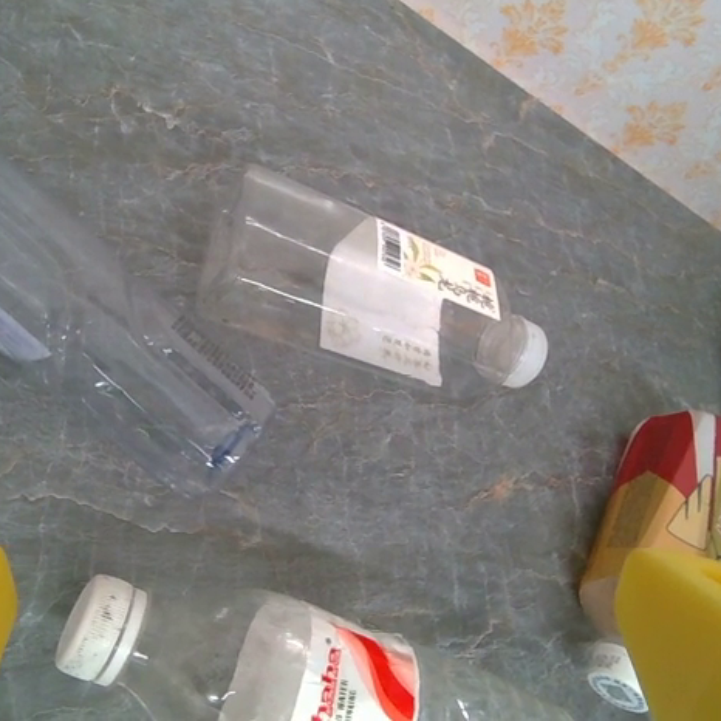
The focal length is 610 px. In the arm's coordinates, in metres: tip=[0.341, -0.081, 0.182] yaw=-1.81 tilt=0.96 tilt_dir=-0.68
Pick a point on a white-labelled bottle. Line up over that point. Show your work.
White-labelled bottle: at (361, 296)
Going straight down, the gripper lands at: (114, 588)
Error right in the picture ≈ 0.099 m
Error up in the picture ≈ 0.129 m
Picture right, in the arm's axes = (cos(yaw), sin(yaw)) = (cos(-1.81), sin(-1.81)) = (-0.237, -0.972)
Picture up, in the arm's axes = (-sin(yaw), cos(yaw)) = (0.972, -0.237)
Move = error right × picture right + error up × picture up = 0.099 × (-0.237, -0.972) + 0.129 × (0.972, -0.237) = (0.102, -0.127) m
Goal = tip + move = (0.341, -0.081) + (0.102, -0.127) = (0.443, -0.208) m
Distance to move = √(0.102² + (-0.127)²) = 0.163 m
Lined up before the move (within 0.02 m)? 0.163 ≥ 0.02, so no
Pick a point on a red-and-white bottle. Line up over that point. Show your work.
Red-and-white bottle: at (283, 667)
Going straight down, the gripper lands at: (114, 588)
Error right in the picture ≈ 0.053 m
Error up in the picture ≈ -0.025 m
Picture right, in the arm's axes = (cos(yaw), sin(yaw)) = (cos(-1.81), sin(-1.81)) = (-0.237, -0.972)
Picture up, in the arm's axes = (-sin(yaw), cos(yaw)) = (0.972, -0.237)
Move = error right × picture right + error up × picture up = 0.053 × (-0.237, -0.972) + (-0.025) × (0.972, -0.237) = (-0.037, -0.046) m
Goal = tip + move = (0.341, -0.081) + (-0.037, -0.046) = (0.304, -0.127) m
Distance to move = √((-0.037)² + (-0.046)²) = 0.059 m
Lined up before the move (within 0.02 m)? 0.059 ≥ 0.02, so no
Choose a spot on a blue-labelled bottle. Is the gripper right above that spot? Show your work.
Blue-labelled bottle: at (51, 334)
Going straight down, the gripper lands at: (114, 588)
Error right in the picture ≈ -0.032 m
Error up in the picture ≈ 0.082 m
Picture right, in the arm's axes = (cos(yaw), sin(yaw)) = (cos(-1.81), sin(-1.81)) = (-0.237, -0.972)
Picture up, in the arm's axes = (-sin(yaw), cos(yaw)) = (0.972, -0.237)
Move = error right × picture right + error up × picture up = -0.032 × (-0.237, -0.972) + 0.082 × (0.972, -0.237) = (0.087, 0.012) m
Goal = tip + move = (0.341, -0.081) + (0.087, 0.012) = (0.428, -0.069) m
Distance to move = √(0.087² + 0.012²) = 0.088 m
Lined up (within 0.02 m)? 0.088 ≥ 0.02, so no
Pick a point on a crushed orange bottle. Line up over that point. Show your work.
Crushed orange bottle: at (678, 489)
Going straight down, the gripper lands at: (114, 588)
Error right in the picture ≈ 0.302 m
Error up in the picture ≈ 0.051 m
Picture right, in the arm's axes = (cos(yaw), sin(yaw)) = (cos(-1.81), sin(-1.81)) = (-0.237, -0.972)
Picture up, in the arm's axes = (-sin(yaw), cos(yaw)) = (0.972, -0.237)
Move = error right × picture right + error up × picture up = 0.302 × (-0.237, -0.972) + 0.051 × (0.972, -0.237) = (-0.022, -0.306) m
Goal = tip + move = (0.341, -0.081) + (-0.022, -0.306) = (0.319, -0.387) m
Distance to move = √((-0.022)² + (-0.306)²) = 0.307 m
Lined up before the move (within 0.02 m)? 0.307 ≥ 0.02, so no
